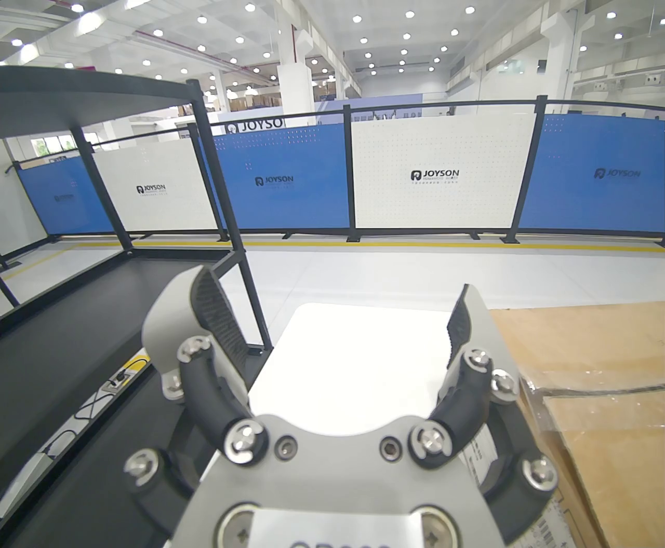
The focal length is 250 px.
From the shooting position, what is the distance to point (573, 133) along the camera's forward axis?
5.929 feet

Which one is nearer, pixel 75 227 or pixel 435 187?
pixel 435 187

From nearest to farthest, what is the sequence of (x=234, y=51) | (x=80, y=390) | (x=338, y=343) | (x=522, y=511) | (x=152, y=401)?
1. (x=522, y=511)
2. (x=80, y=390)
3. (x=338, y=343)
4. (x=152, y=401)
5. (x=234, y=51)

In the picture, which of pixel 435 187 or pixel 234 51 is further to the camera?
pixel 234 51

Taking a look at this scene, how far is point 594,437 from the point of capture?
148 millimetres

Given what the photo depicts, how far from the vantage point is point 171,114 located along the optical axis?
10.580 feet

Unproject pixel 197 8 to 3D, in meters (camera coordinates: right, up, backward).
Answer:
(-1.975, 3.742, -3.143)

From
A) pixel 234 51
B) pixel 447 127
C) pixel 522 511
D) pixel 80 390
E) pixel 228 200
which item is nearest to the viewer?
pixel 522 511

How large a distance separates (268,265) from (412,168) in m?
1.552

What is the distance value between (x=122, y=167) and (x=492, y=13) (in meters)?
5.841

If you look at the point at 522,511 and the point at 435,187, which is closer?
the point at 522,511

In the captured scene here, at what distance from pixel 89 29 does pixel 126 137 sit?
2366 millimetres

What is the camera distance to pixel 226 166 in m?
2.400

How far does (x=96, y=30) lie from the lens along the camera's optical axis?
3076 mm

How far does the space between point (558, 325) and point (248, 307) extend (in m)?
1.664

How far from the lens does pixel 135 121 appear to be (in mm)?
3089

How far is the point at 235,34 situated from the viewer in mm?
3653

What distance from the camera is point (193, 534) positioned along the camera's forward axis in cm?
4.4

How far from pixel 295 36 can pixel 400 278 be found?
3.741m

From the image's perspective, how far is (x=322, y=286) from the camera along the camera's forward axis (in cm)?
187.6

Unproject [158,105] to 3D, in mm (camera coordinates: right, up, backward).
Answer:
(-338, 320, -442)

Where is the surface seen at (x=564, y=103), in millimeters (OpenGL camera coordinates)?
(1774, 1343, -1753)

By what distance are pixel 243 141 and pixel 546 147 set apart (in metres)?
2.610
